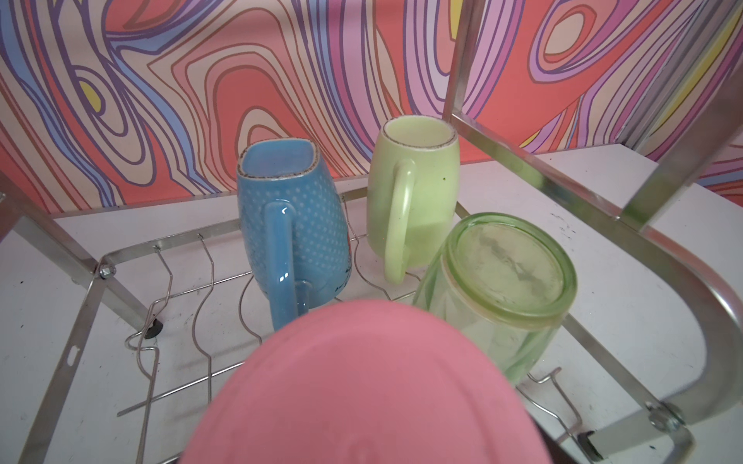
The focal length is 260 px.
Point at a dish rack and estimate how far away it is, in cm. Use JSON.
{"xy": [664, 416], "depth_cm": 13.6}
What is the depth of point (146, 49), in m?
0.30
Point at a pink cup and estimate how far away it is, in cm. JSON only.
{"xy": [287, 406], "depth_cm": 4.5}
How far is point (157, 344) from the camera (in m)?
0.24
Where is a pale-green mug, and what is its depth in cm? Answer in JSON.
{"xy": [414, 173], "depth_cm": 18.0}
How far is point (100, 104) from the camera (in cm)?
32.4
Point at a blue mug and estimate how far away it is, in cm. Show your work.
Position in the image: (292, 223)
Edges: (244, 242), (343, 215)
Size in pixels = √((343 − 244)² + (242 − 215)²) = 103 px
Real size ≈ 6.9 cm
Distance from the camera = focal length × real size / size in pixels = 260 × 6.9 / 103 = 17.4 cm
